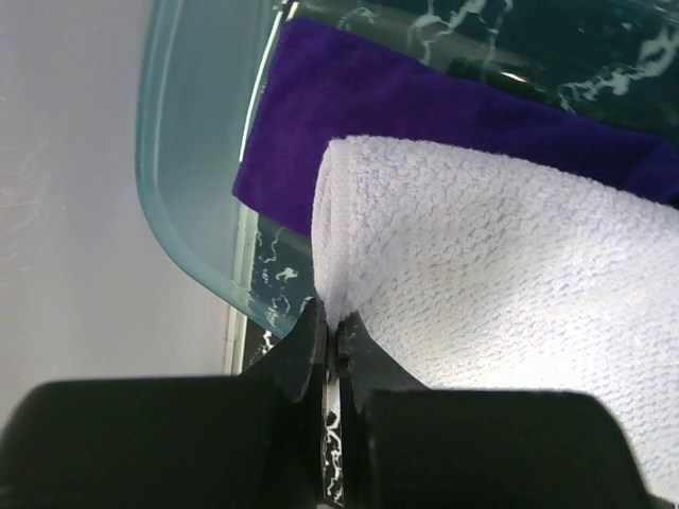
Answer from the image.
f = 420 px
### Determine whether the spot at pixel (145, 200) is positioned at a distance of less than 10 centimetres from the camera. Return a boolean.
False

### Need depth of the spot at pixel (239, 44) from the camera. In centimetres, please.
Approximately 29.2 centimetres.

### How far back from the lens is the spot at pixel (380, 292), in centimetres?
I'd say 14.2 centimetres.

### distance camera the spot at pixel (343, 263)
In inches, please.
Depth: 4.9 inches.

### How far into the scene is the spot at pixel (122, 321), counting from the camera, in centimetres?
Roughly 33.4 centimetres.

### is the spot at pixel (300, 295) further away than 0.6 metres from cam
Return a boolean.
False

